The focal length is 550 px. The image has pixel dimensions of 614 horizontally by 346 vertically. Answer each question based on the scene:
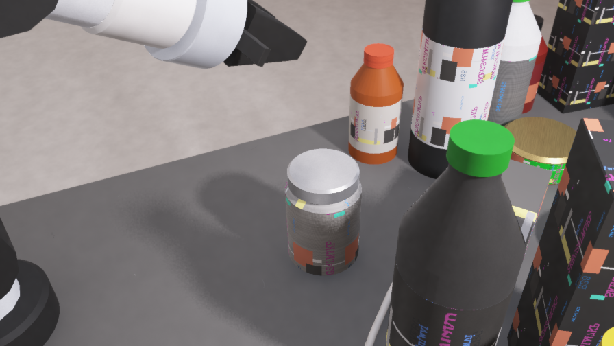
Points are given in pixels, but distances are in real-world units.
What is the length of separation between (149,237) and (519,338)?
33.4 cm

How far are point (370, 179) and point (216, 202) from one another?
6.44 inches

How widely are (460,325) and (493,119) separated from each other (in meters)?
0.372

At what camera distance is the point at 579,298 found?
0.292 metres

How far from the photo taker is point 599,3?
591 millimetres

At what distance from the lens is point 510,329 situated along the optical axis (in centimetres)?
41.7

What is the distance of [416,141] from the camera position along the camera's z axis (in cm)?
57.7

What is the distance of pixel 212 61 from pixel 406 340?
0.752 ft

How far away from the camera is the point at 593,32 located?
0.613 metres

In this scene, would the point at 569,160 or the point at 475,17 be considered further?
the point at 475,17

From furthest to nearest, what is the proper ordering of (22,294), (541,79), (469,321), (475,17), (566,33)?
(541,79)
(566,33)
(475,17)
(22,294)
(469,321)

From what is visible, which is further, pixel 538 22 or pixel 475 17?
pixel 538 22

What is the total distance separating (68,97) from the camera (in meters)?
2.496

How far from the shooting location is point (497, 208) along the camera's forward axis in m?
0.271

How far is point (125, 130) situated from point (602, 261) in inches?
86.85

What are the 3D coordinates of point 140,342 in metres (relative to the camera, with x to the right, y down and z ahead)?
(-0.131, 0.133, 0.431)

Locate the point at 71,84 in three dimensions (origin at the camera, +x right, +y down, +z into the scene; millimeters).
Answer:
(-1112, -416, 2592)

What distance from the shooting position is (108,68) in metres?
2.712

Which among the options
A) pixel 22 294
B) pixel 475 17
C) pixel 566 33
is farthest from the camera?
pixel 566 33

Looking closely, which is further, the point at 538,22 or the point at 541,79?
the point at 541,79

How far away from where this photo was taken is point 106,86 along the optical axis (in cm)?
257.0

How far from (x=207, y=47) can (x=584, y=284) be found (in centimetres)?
27.1

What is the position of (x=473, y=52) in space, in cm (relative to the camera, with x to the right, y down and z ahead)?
(14.9, -10.7, 49.0)
